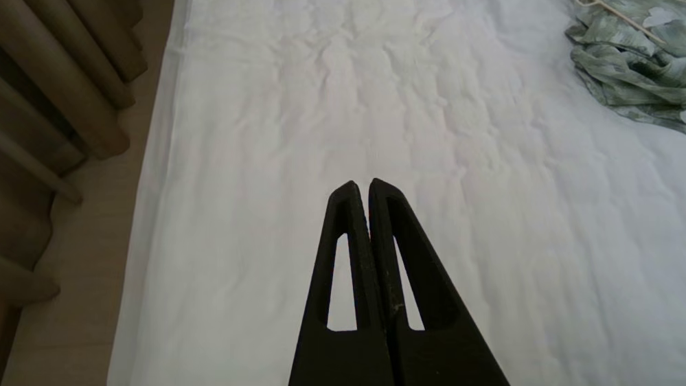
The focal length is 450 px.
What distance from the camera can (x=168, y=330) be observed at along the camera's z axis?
0.535 m

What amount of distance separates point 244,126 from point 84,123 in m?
0.869

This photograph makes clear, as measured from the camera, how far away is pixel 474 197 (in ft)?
1.962

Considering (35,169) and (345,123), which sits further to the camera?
(35,169)

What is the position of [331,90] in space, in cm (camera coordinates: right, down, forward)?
(-2.1, -16.6, 73.0)

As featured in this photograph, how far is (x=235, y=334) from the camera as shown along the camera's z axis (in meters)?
0.526

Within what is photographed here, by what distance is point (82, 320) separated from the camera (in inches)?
48.09

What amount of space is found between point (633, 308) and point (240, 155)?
0.548 meters

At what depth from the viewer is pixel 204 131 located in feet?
2.329

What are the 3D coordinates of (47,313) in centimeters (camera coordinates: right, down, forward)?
(-88.4, 35.9, 126.0)

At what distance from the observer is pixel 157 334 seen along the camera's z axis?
532 mm

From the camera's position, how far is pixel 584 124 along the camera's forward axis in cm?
63.8

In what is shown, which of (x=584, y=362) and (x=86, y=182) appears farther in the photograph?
(x=86, y=182)

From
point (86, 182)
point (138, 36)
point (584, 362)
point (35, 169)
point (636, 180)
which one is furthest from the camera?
point (138, 36)

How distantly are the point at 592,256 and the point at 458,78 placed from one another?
1.086 ft

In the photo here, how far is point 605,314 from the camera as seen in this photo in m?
0.502

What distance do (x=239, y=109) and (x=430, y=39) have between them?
34.0 cm

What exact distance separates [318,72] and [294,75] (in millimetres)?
42

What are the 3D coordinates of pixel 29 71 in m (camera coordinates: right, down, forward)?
(-0.787, -0.305, 1.086)

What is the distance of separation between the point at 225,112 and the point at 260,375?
42.4 cm

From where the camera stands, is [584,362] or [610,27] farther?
[610,27]

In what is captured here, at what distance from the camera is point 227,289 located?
56.0 centimetres

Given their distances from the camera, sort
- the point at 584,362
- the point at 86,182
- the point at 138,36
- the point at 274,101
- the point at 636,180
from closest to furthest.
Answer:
the point at 584,362, the point at 636,180, the point at 274,101, the point at 86,182, the point at 138,36
